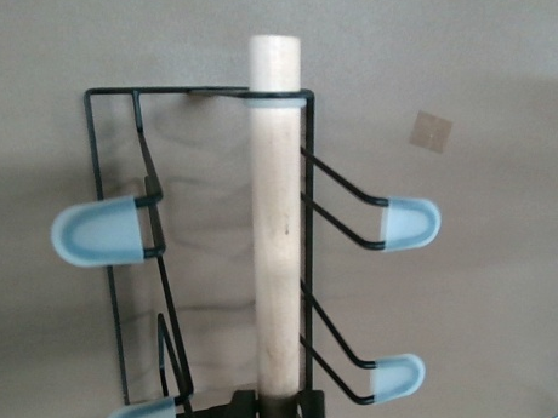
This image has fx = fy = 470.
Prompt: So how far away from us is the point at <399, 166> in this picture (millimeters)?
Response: approx. 335 millimeters

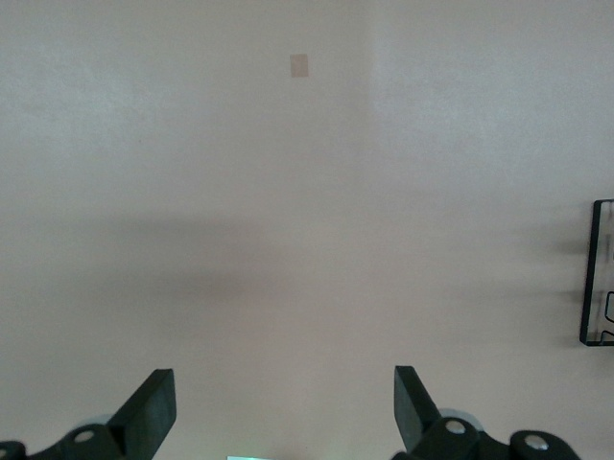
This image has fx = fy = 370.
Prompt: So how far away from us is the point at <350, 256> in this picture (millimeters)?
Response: approx. 560 millimeters

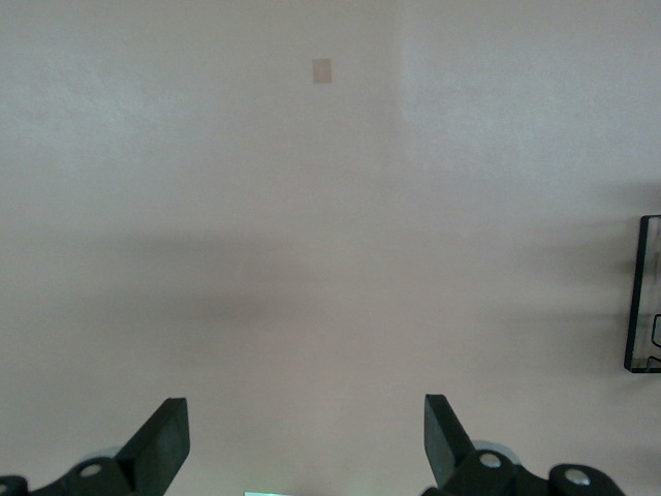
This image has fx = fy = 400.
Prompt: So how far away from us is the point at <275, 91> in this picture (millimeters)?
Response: approx. 516 millimeters

